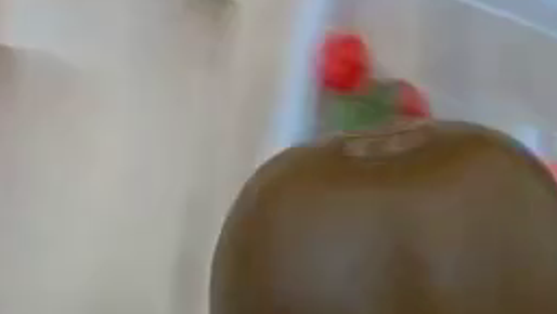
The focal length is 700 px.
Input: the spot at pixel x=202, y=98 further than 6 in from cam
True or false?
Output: True
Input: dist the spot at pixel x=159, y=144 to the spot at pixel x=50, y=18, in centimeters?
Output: 7.6 cm
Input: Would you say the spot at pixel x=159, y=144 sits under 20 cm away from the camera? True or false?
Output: False
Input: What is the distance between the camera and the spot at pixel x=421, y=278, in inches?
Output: 3.0 in
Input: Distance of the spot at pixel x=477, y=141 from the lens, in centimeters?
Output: 8.7 cm
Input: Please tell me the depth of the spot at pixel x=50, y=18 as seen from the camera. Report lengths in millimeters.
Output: 335 mm
